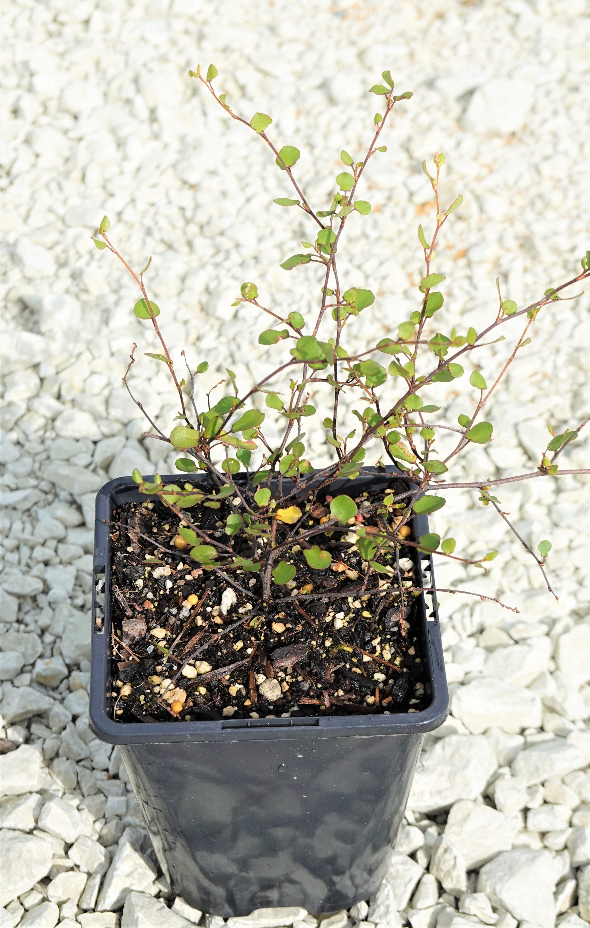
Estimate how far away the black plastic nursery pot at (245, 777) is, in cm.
68.9
